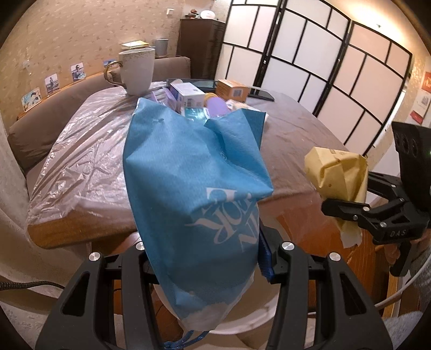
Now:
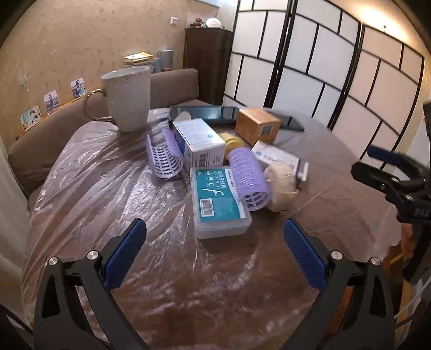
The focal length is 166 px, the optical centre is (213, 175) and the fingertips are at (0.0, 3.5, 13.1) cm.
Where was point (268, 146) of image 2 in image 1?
[238, 102]
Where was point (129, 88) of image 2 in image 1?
[140, 62]
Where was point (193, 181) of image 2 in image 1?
[182, 112]
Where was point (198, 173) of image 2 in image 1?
[186, 109]
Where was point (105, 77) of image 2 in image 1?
[122, 54]
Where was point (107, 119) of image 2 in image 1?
[121, 84]
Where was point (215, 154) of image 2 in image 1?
[198, 100]
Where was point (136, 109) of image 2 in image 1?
[143, 77]
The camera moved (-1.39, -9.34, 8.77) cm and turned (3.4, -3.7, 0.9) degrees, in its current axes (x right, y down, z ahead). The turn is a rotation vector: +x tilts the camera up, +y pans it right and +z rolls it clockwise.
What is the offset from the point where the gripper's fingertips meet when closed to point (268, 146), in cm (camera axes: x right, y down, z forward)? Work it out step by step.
In image 1: (238, 102)
Lens distortion: too large to triangulate
Depth ≈ 25.2 cm
Right of the camera ≈ 8.8 cm
Down from the camera ≈ -4.6 cm
Offset = (right, down, depth) - fingertips = (8.8, -4.6, 25.2) - (0.0, 3.5, 13.1) = (8.8, -8.1, 12.1) cm
Between the fingers? no
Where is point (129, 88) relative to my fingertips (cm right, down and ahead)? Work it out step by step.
In image 1: (140, 62)
Lens distortion: too large to triangulate
Depth ≈ 21.1 cm
Right of the camera ≈ -13.2 cm
Down from the camera ≈ -13.7 cm
Offset = (right, down, depth) - fingertips = (-13.2, -13.7, 21.1) - (0.0, 3.5, 13.1) = (-13.2, -17.2, 8.0) cm
Between the fingers? no
